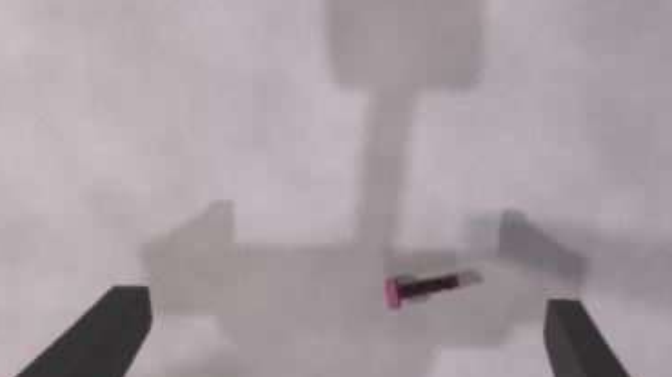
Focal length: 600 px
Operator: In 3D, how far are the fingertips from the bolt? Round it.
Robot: 0.08 m
